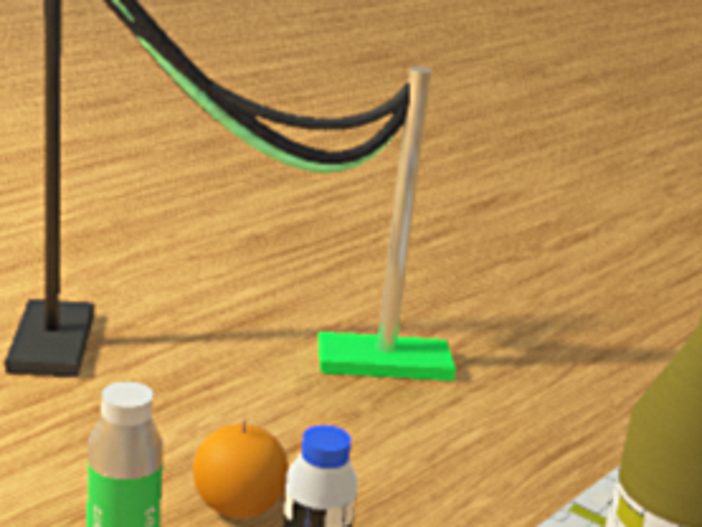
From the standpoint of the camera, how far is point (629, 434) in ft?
2.098

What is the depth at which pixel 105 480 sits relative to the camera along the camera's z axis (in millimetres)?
757

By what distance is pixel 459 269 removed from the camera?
1.273 metres

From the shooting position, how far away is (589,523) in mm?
882

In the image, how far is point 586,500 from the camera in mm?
908

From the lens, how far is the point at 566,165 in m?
1.616
